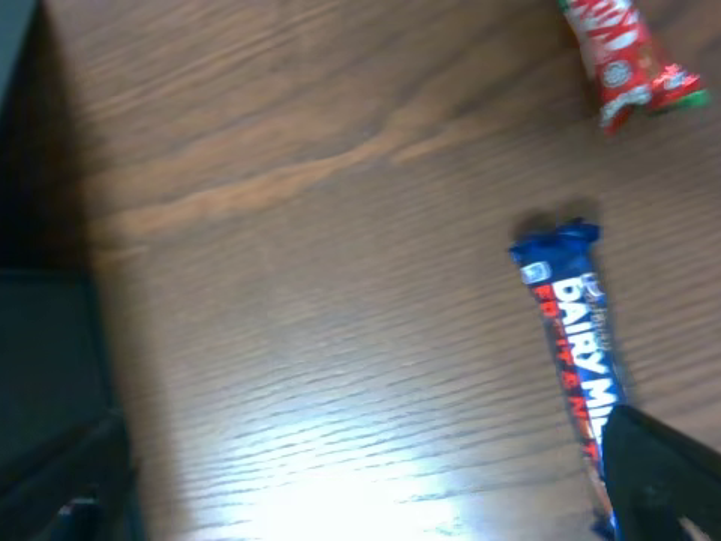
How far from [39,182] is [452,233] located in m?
0.236

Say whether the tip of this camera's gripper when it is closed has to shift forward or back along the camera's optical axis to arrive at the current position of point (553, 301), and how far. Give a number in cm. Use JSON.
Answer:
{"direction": "forward", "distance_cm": 10.8}

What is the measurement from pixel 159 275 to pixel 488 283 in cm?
17.2

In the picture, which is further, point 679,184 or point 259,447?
point 259,447

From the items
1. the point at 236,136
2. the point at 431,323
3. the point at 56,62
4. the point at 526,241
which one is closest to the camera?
the point at 526,241

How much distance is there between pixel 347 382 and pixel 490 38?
17.9 centimetres

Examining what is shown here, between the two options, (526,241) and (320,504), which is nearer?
(526,241)

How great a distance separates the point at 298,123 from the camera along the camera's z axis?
0.811 feet

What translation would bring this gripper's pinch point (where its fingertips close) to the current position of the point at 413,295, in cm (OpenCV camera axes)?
(2.6, -2.2, 14.0)

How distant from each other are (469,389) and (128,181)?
0.692 ft

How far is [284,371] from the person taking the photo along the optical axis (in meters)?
0.248

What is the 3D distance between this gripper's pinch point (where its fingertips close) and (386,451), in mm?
153

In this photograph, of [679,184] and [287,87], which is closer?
[679,184]

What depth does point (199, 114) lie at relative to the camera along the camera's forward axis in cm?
25.8

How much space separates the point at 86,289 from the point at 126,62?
0.127 meters

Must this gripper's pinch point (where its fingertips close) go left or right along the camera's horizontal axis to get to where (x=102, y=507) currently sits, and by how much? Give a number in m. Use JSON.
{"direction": "left", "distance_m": 0.046}

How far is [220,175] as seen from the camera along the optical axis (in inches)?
10.06

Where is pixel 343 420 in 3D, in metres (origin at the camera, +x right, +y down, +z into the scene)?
(-0.009, 0.074, 0.242)

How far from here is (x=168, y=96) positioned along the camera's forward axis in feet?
0.859

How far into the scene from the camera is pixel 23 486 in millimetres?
68

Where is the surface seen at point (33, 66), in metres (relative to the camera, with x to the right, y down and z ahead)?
(-0.190, -0.118, 0.279)

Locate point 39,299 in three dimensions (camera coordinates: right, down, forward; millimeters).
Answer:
(-155, 14, 234)

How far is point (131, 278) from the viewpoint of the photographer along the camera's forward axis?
266 mm

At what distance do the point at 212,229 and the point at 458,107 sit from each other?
0.456ft

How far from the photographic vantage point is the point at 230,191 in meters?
0.254

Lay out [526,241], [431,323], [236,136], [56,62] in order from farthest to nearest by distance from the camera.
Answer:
[56,62] → [236,136] → [431,323] → [526,241]

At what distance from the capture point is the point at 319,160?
245mm
